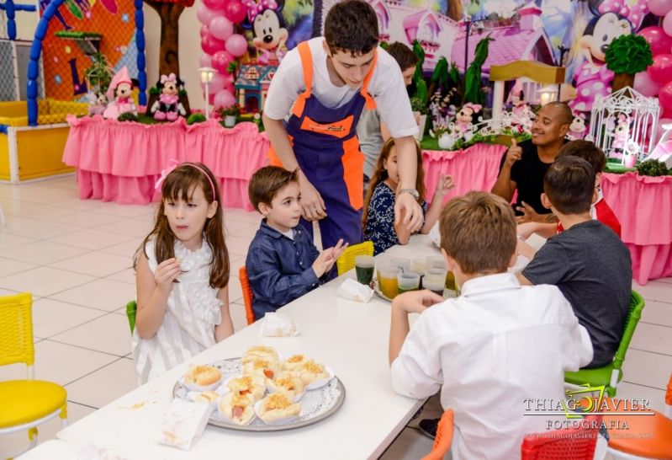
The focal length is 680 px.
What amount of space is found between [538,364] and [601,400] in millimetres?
454

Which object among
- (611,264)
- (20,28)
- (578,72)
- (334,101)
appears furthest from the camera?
(20,28)

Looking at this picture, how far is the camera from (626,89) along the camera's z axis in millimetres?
5328

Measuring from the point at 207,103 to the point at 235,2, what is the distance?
81.1 inches

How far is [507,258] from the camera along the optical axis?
1670 mm

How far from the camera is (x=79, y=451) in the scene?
126 centimetres

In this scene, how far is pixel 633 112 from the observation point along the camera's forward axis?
233 inches

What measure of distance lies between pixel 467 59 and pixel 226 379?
6148 millimetres

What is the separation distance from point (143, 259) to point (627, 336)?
1.65 meters

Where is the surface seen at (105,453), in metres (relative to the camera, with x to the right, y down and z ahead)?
(-0.43, 0.42, 1.26)

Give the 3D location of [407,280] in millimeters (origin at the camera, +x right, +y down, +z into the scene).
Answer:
(245, 171, 2318)

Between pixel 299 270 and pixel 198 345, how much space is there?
0.48 meters

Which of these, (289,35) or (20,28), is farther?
(20,28)

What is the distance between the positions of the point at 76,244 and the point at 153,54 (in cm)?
479

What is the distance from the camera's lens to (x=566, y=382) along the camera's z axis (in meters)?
2.32

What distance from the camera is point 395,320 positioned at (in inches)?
70.4

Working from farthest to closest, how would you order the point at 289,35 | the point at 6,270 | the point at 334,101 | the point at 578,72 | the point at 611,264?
the point at 289,35, the point at 578,72, the point at 6,270, the point at 334,101, the point at 611,264

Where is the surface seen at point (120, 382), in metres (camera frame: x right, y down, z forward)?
(-1.02, 0.72, 3.21)

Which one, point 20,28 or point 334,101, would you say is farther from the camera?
point 20,28

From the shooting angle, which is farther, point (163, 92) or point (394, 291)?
point (163, 92)

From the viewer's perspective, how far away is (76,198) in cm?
713

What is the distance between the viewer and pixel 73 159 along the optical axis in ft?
22.7

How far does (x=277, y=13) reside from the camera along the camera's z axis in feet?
26.7
